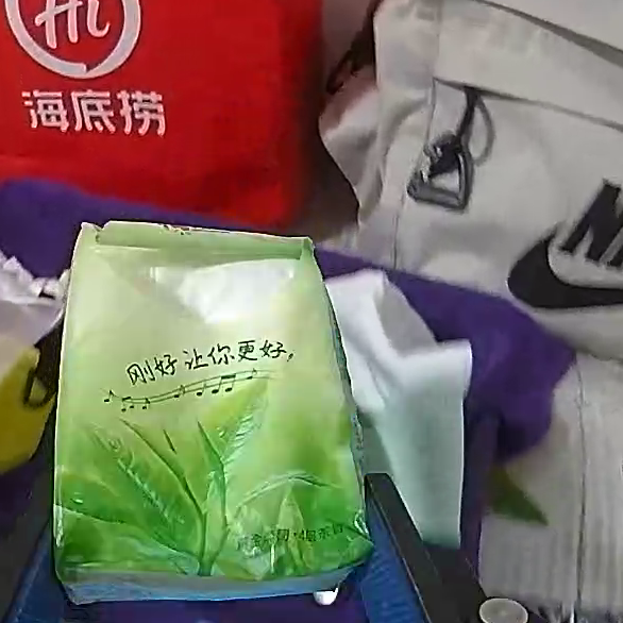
Toward the purple towel at (33, 223), the green packet must move in the image in this vertical direction: up.
the depth move for the purple towel at (33, 223) to reach the green packet, relative to the camera, is closer
To reach the green packet, the purple towel at (33, 223) would have to move horizontally in the image, toward the right.
